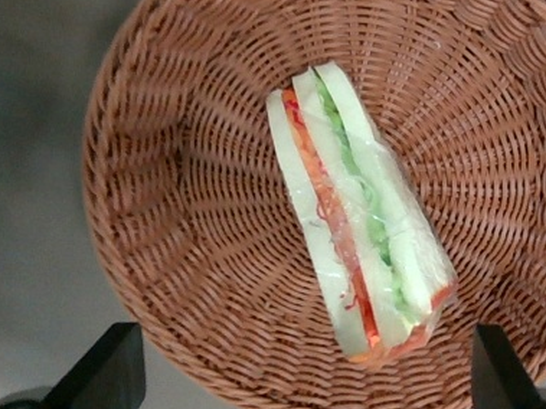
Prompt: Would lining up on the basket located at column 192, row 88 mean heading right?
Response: No

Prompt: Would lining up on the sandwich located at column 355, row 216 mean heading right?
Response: Yes

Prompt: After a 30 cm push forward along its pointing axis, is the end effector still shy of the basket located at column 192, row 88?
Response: No

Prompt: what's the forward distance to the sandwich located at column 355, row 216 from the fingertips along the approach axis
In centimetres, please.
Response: 9 cm along the approach axis.

